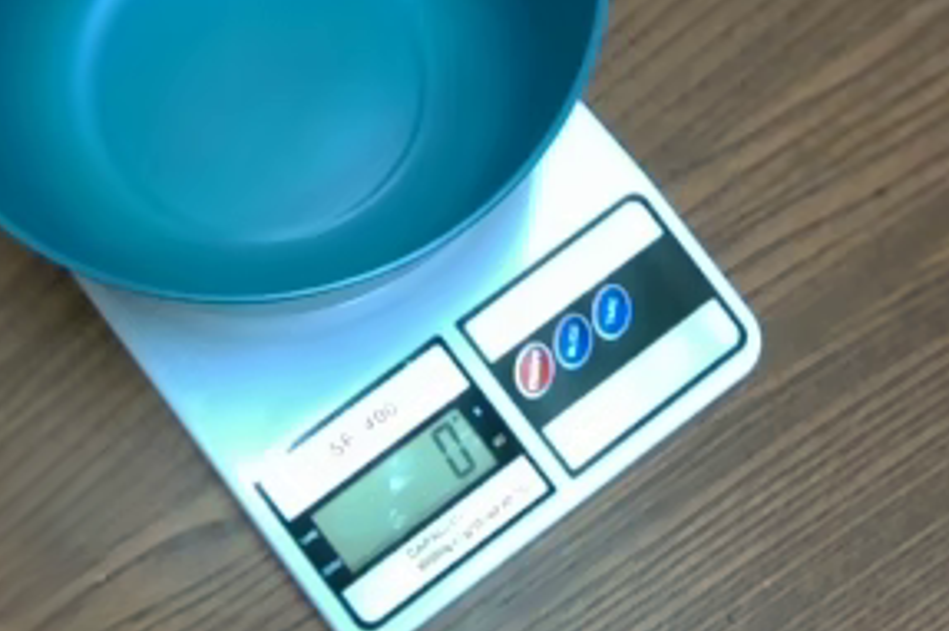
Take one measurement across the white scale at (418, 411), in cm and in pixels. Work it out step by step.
Real size ~ 15.2 cm
Edge pixels: (222, 476), (641, 169)
Size in pixels = sqrt((641 - 222)**2 + (476 - 169)**2) = 519 px
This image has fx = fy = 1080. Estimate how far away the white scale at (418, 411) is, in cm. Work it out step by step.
Distance from the camera = focal length * real size / size in pixels = 1080 * 15.2 / 519 = 31.6 cm
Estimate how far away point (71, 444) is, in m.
0.328
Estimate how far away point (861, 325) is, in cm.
32.8
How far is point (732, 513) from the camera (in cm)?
31.9
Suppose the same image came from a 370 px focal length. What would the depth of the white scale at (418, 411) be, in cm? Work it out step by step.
Distance from the camera = focal length * real size / size in pixels = 370 * 15.2 / 519 = 10.8 cm
